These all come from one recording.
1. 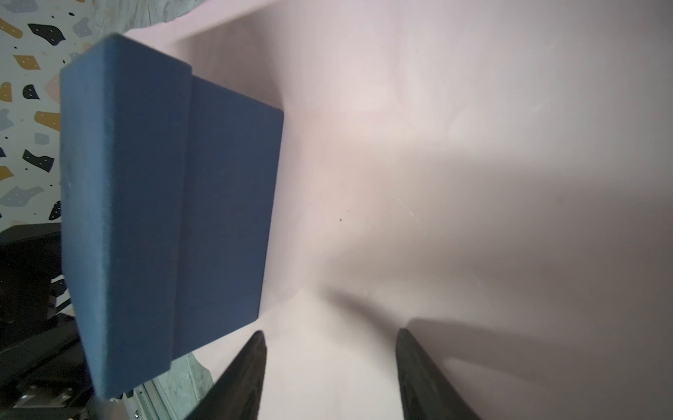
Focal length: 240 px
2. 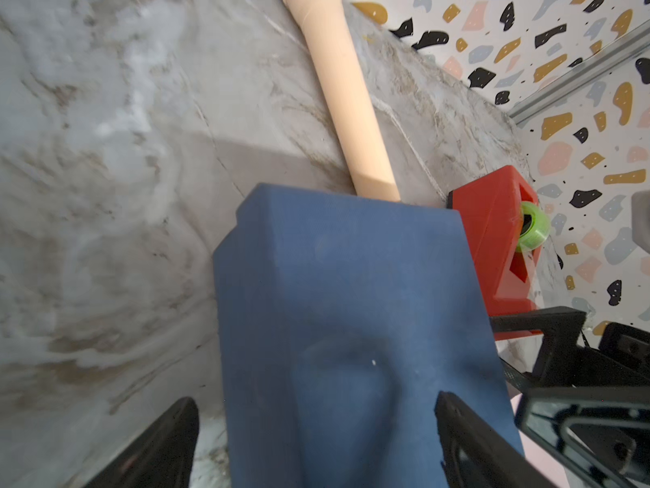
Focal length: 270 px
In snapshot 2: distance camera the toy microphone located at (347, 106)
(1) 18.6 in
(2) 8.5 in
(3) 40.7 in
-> 2
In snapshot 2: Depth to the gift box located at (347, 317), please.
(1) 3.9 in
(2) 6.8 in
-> 1
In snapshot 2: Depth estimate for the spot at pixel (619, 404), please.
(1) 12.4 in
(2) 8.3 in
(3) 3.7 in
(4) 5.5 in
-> 3
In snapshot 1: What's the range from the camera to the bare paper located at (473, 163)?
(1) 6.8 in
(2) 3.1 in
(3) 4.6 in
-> 2
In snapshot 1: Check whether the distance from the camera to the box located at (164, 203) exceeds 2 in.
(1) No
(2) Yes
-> 2
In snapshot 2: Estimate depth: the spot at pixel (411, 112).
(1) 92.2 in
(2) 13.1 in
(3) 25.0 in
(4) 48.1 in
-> 2
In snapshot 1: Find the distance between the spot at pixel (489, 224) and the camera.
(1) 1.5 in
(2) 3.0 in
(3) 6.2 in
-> 2
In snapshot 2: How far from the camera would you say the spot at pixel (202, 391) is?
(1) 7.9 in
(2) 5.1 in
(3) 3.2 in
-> 2
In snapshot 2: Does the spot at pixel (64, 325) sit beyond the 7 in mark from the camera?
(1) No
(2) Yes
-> 1
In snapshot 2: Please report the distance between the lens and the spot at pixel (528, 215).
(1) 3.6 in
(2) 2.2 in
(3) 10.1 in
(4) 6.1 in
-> 3
